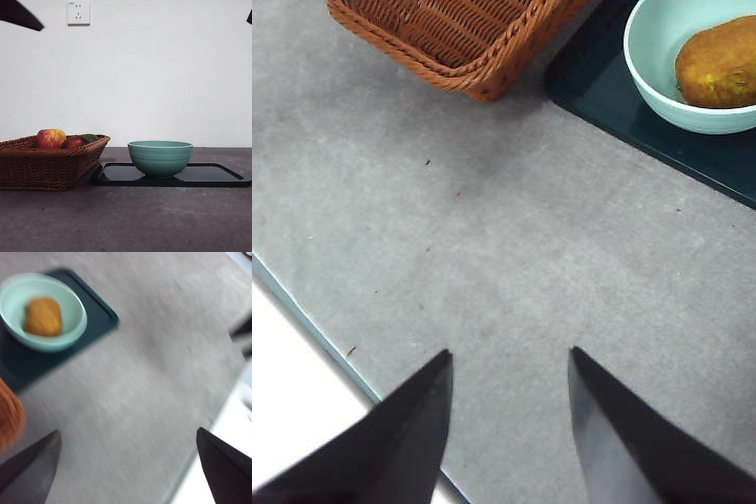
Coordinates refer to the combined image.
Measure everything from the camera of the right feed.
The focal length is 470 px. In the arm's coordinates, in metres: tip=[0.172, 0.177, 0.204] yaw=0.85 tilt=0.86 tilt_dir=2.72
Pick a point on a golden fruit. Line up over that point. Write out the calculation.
Golden fruit: pixel (736, 60)
Going straight down, the gripper lands at: (606, 425)
Offset right in the image ≈ 0.100 m
Offset up in the image ≈ 0.200 m
Image right, in the arm's axes = (cos(yaw), sin(yaw)) = (cos(0.85), sin(0.85)) = (0.660, 0.751)
Image up, in the arm's axes = (-sin(yaw), cos(yaw)) = (-0.751, 0.660)
Move = offset right · image right + offset up · image up = 0.100 · (0.660, 0.751) + 0.200 · (-0.751, 0.660) = (-0.084, 0.207) m
Goal = tip + move = (0.172, 0.177) + (-0.084, 0.207) = (0.088, 0.384) m
Distance to move = √((-0.084)² + 0.207²) = 0.223 m
Lined up to begin with (within 0.02 m)? 0.223 ≥ 0.02, so no
